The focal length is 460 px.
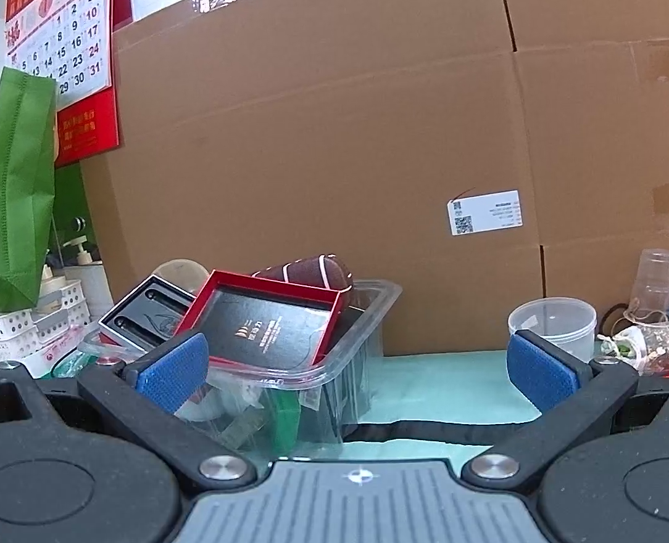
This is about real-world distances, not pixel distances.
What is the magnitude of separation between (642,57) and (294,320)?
0.45 metres

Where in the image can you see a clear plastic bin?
(365, 334)

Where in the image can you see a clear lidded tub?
(552, 326)

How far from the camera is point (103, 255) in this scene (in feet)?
2.29

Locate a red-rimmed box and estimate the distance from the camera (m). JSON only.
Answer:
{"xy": [263, 328], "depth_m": 0.412}

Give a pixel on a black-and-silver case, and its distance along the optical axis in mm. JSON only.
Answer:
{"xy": [143, 309], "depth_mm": 473}

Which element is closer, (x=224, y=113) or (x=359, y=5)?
(x=359, y=5)

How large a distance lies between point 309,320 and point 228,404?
0.12 m

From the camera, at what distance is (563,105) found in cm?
41.2

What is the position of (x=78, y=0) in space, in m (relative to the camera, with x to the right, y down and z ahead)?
(-0.428, -0.423, 0.565)

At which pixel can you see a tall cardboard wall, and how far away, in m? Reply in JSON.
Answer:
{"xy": [409, 130], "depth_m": 0.475}

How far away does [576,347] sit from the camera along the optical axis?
0.39 m

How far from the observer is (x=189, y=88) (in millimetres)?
546

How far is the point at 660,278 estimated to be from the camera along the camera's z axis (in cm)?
40.0

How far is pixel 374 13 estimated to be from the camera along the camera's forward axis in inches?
17.40

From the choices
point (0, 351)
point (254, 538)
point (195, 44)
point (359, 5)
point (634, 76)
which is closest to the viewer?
point (254, 538)

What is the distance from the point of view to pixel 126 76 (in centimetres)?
57.6

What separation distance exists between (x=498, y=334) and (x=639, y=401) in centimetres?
47.2

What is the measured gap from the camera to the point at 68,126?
2.111 ft

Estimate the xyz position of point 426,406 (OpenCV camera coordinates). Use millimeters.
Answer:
(94, 142, 459)

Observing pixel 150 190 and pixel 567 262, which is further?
pixel 150 190

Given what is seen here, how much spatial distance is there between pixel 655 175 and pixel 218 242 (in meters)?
0.54
